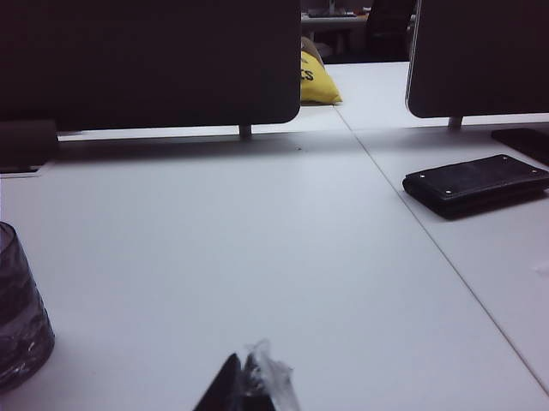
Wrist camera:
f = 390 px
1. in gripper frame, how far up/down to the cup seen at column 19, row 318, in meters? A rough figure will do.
0.12 down
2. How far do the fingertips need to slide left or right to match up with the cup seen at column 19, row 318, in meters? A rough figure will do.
0.16 left
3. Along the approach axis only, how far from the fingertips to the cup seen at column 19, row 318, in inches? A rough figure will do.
4
